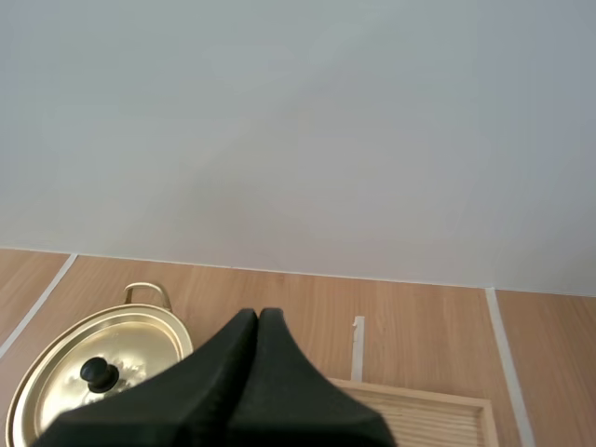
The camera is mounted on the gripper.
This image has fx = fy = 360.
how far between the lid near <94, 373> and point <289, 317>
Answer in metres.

0.222 m.

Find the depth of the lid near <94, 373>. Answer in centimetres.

32.2 cm.

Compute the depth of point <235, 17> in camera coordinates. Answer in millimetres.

280 mm.

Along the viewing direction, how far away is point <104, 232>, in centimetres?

51.7 cm.

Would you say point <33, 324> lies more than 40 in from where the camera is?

No.

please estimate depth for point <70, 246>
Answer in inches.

22.0 in.

